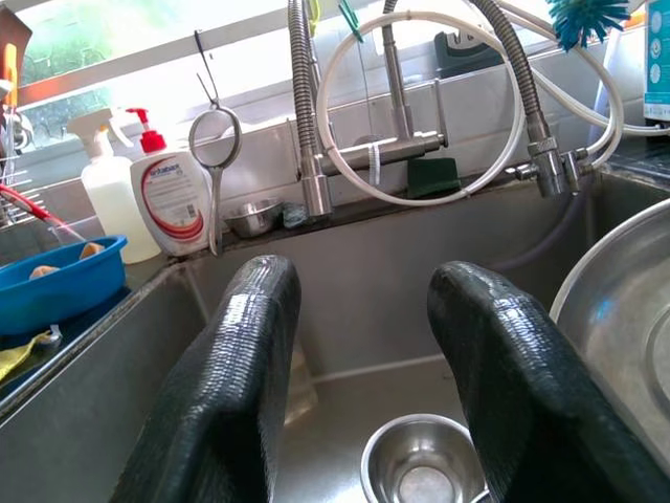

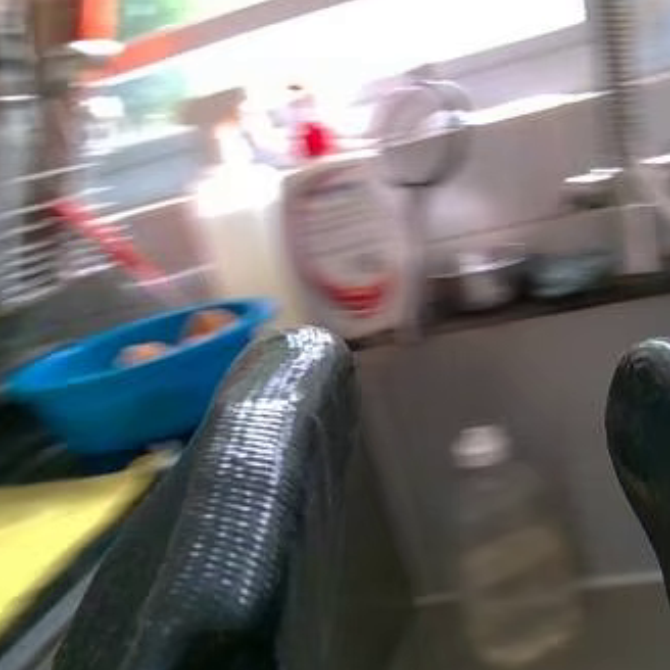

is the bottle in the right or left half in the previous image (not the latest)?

left

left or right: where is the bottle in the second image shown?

right

